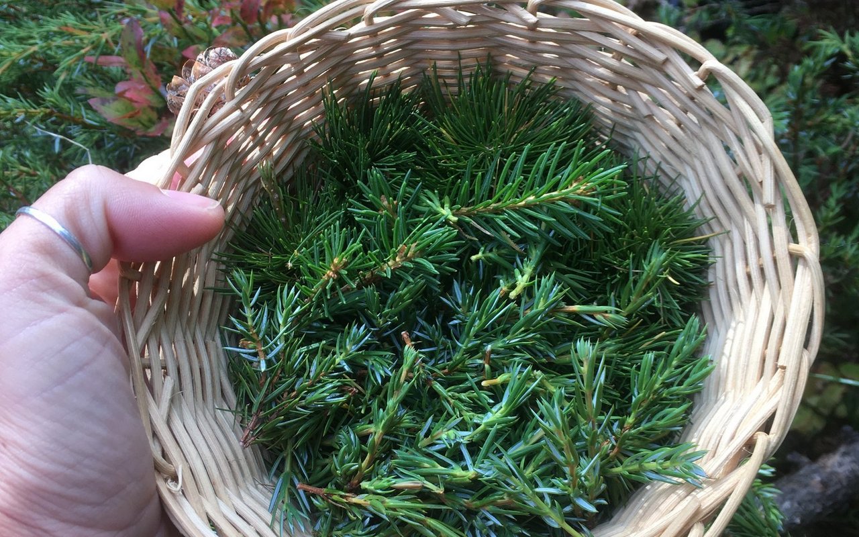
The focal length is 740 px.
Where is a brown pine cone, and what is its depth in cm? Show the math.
Position in the image: (196, 75)
Edge pixels: (168, 107), (230, 50)
Size in the image = sqrt((230 - 168)^2 + (107 - 50)^2) = 84 px
Physical size ≈ 2.5 cm
Distance = focal length * physical size / size in the image = 740 * 2.5 / 84 = 22.0 cm
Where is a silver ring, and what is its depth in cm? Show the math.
Position in the image: (58, 232)
Edge pixels: (25, 205), (92, 260)
Size in the image = sqrt((92 - 25)^2 + (260 - 205)^2) = 87 px
Physical size ≈ 2.1 cm
Distance = focal length * physical size / size in the image = 740 * 2.1 / 87 = 17.9 cm
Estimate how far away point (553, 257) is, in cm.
20.1
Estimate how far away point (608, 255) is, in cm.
19.9
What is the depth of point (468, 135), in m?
0.20
